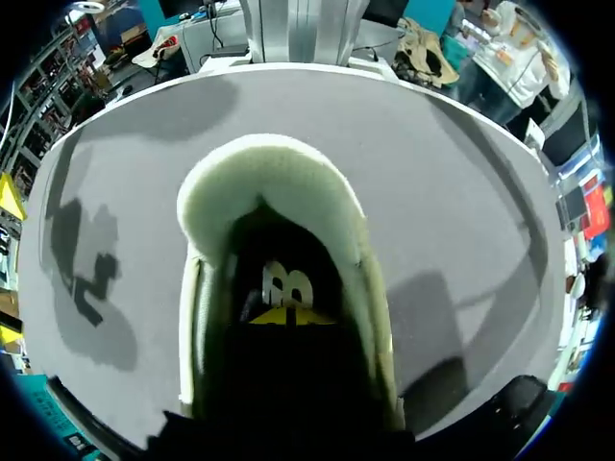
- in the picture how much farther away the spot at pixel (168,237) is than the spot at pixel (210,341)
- 0.088 metres
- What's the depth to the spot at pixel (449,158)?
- 0.194 metres
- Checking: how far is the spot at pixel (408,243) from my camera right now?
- 0.159 metres
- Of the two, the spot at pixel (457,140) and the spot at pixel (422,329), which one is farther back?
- the spot at pixel (457,140)
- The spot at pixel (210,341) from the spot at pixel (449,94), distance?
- 1.848 metres
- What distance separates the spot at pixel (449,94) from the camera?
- 0.981 metres
